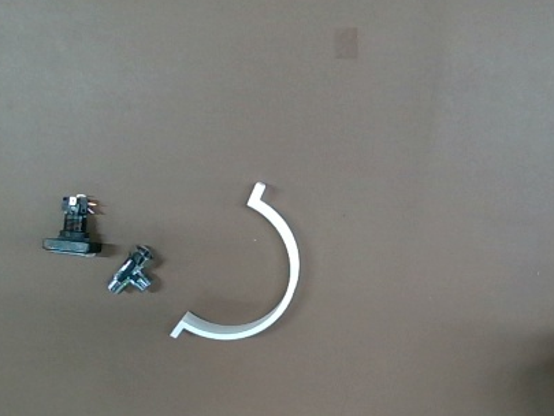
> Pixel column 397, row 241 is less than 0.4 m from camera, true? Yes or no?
No.
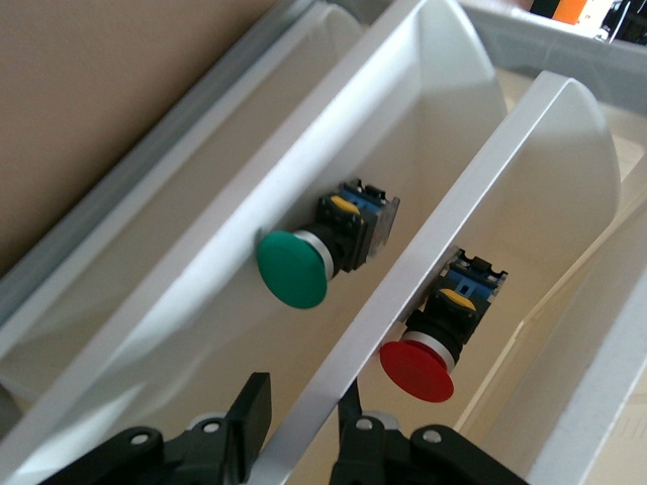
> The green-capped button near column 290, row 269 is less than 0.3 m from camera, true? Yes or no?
Yes.
